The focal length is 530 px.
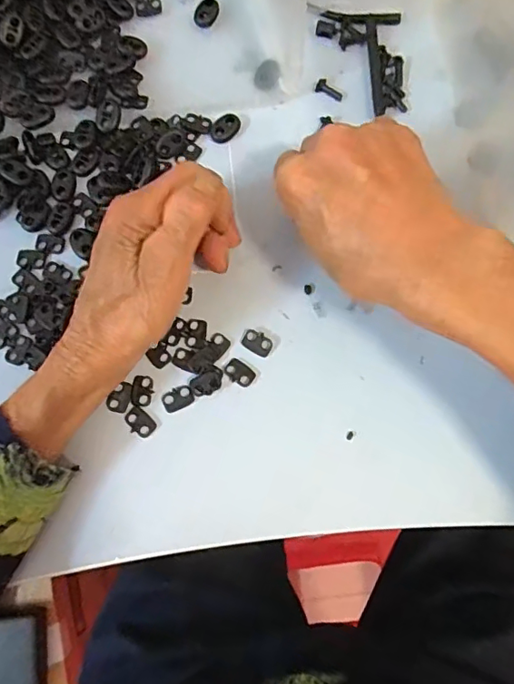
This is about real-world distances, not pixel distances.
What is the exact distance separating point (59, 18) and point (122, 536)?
1.106 ft

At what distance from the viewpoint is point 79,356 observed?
0.877 feet

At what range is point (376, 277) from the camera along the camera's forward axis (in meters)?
0.238

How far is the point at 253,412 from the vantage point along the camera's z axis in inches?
12.34

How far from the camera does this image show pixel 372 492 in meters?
0.304

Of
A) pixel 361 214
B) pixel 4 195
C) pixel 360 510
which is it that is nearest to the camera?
pixel 361 214

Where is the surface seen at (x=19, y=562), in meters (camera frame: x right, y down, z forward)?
(-0.130, 0.121, 0.287)

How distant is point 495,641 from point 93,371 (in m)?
0.348

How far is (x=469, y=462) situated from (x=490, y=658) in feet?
0.599

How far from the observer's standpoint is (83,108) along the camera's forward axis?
1.128 feet

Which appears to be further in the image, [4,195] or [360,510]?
[4,195]

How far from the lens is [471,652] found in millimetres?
381

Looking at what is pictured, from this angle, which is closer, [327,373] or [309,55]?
[327,373]

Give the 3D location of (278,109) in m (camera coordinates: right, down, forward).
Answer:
(0.014, -0.157, 0.354)

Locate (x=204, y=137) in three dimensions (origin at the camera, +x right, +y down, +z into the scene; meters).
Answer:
(-0.035, -0.137, 0.350)

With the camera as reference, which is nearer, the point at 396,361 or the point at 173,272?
the point at 173,272

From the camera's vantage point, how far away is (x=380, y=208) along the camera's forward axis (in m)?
0.238

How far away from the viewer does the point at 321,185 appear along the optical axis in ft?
0.810

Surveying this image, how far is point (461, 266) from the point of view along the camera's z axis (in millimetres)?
225

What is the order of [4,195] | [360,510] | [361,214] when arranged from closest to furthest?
1. [361,214]
2. [360,510]
3. [4,195]

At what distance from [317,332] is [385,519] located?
4.54 inches

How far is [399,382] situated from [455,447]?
4.8cm

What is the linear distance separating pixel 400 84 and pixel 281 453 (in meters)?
0.254
